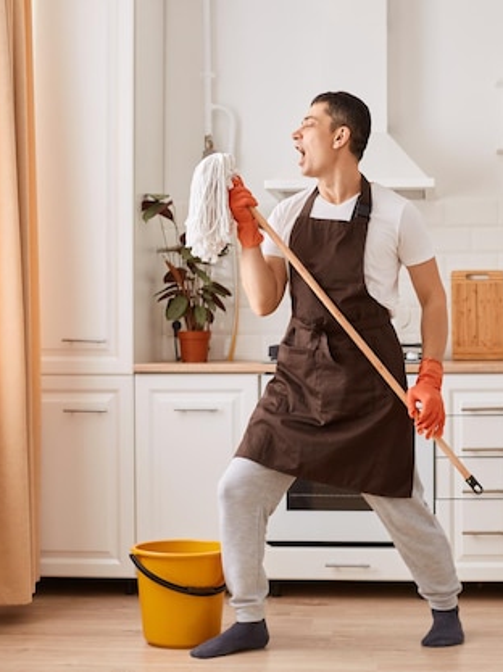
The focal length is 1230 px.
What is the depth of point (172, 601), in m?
3.537
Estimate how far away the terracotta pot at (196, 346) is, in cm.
450.0
